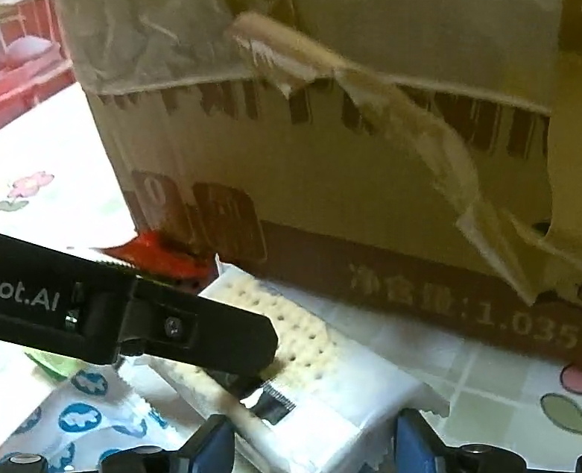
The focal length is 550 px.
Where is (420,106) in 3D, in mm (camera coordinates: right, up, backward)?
(40, 41, -169)

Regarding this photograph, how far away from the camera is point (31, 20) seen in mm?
862

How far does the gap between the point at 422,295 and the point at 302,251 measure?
0.182 ft

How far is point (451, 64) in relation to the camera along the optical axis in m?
0.155

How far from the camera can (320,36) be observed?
17.2 centimetres

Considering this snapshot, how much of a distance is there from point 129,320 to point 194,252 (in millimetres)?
162

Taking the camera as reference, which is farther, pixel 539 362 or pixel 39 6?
pixel 39 6

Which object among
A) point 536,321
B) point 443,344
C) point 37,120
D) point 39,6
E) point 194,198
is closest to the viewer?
point 536,321

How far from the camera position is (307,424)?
0.435 ft

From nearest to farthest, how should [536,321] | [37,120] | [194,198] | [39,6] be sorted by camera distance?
[536,321], [194,198], [37,120], [39,6]

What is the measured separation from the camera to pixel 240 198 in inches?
9.58

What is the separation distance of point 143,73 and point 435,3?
5.14 inches

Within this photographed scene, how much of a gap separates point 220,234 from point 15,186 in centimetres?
25.0

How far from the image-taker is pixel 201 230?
274 millimetres

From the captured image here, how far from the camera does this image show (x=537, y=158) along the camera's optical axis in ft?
0.516

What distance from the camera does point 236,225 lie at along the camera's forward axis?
25.7 centimetres

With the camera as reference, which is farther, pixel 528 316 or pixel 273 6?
pixel 528 316

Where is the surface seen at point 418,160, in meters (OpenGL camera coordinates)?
(0.042, 0.026, -0.183)

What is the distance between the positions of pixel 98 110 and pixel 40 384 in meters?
0.137

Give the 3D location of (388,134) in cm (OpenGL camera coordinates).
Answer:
(3.1, 3.3, -17.7)

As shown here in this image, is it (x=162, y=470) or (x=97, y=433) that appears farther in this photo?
(x=97, y=433)

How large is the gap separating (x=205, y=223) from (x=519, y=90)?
0.164m

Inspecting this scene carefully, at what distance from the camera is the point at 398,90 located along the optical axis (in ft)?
0.554
